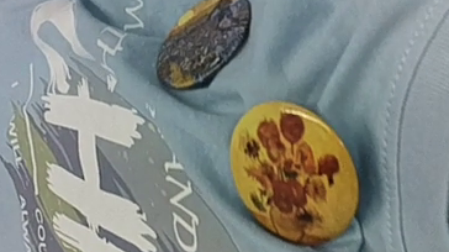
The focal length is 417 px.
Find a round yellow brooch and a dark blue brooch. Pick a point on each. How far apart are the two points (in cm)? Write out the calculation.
Round yellow brooch: at (293, 173), depth: about 11.3 cm
Dark blue brooch: at (205, 39), depth: about 15.2 cm
Gap in the image plane: about 5.5 cm
Depth gap = 15.2 - 11.3 = 3.9 cm
Distance = sqrt(gap in the image plane^2 + depth gap^2) = sqrt(5.5^2 + 3.9^2) = 6.7 cm
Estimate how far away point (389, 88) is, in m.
0.108
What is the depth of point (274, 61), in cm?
13.7
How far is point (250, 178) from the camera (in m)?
0.123
